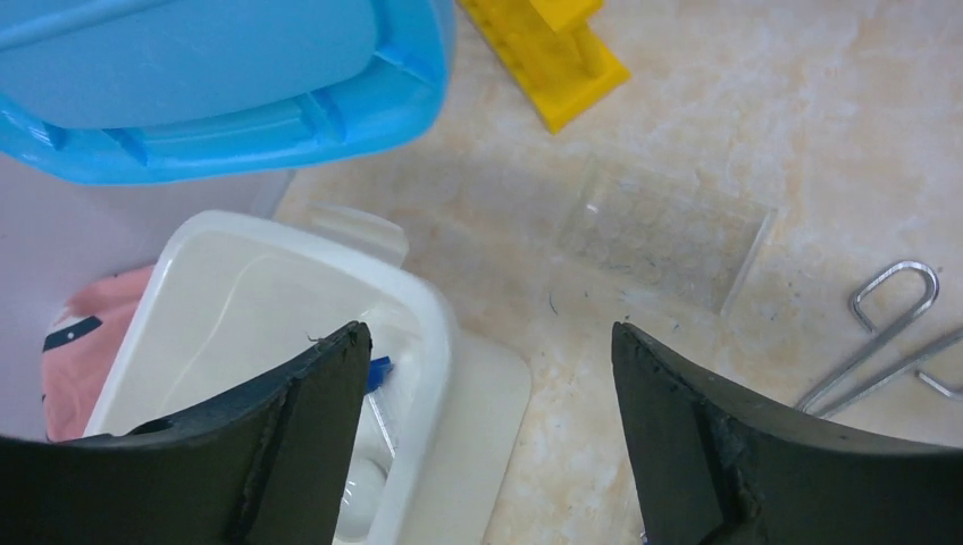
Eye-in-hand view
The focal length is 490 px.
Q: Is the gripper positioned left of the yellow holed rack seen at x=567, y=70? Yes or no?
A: yes
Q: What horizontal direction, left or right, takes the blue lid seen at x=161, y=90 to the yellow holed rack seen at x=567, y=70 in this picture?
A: right
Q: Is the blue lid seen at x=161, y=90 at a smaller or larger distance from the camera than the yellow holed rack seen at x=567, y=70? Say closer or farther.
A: closer
